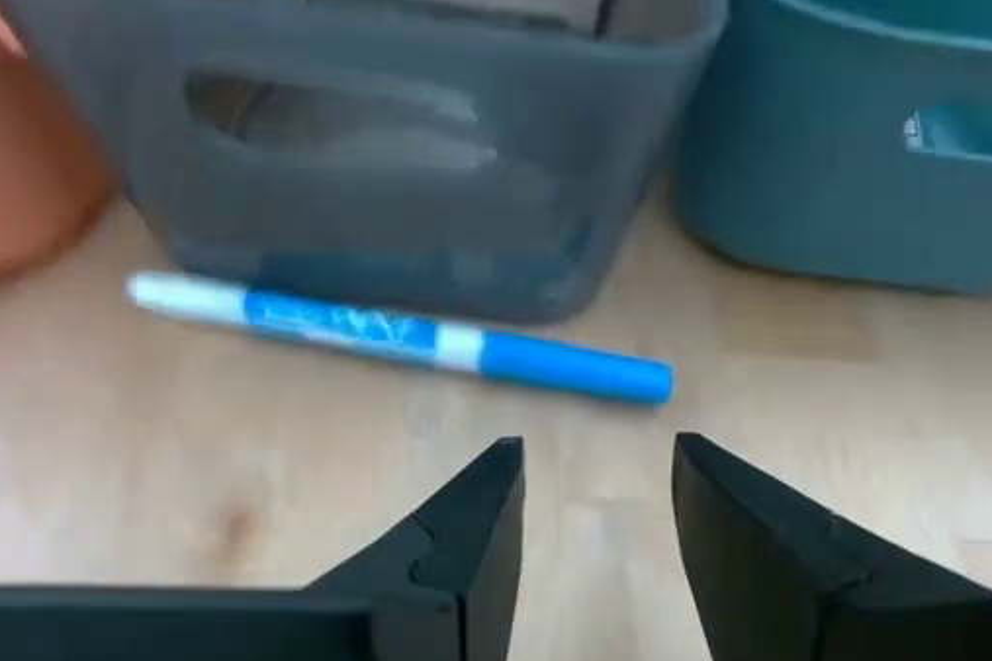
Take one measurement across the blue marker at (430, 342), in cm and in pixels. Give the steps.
Actual span ≈ 15.0 cm
Edge pixels: (125, 287), (674, 386)
Apparent span = √((674 - 125)² + (386 - 287)²) = 558 px
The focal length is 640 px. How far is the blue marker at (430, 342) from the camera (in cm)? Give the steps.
Distance from the camera = focal length × actual span / apparent span = 640 × 15.0 / 558 = 17.2 cm
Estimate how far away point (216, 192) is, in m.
0.151
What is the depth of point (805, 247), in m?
0.180
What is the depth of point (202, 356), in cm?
16.9
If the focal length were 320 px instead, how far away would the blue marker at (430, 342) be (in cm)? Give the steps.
Distance from the camera = focal length × actual span / apparent span = 320 × 15.0 / 558 = 8.6 cm
